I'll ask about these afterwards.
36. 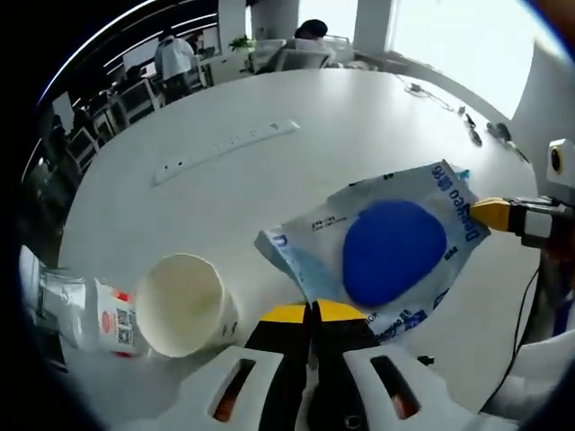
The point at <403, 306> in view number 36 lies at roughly 12.8 cm from the camera.
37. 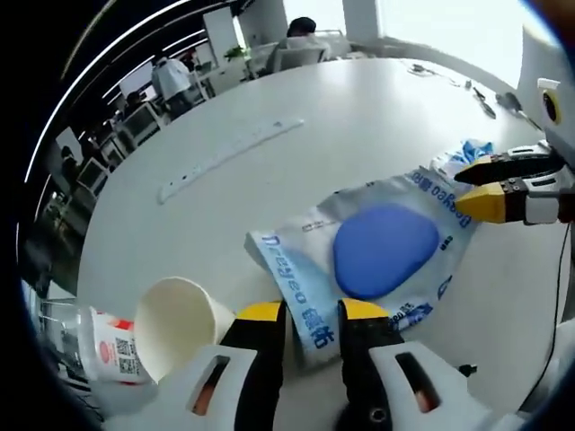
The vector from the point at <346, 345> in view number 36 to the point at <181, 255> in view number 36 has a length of 11.3 cm.
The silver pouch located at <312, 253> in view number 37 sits 15.2 cm from the camera.
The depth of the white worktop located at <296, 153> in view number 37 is 26.5 cm.
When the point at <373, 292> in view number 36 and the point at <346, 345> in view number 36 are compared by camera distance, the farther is the point at <373, 292> in view number 36.
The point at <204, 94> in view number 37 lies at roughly 195.8 cm from the camera.
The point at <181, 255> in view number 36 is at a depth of 10.8 cm.
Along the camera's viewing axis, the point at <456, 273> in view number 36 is 13.2 cm out.
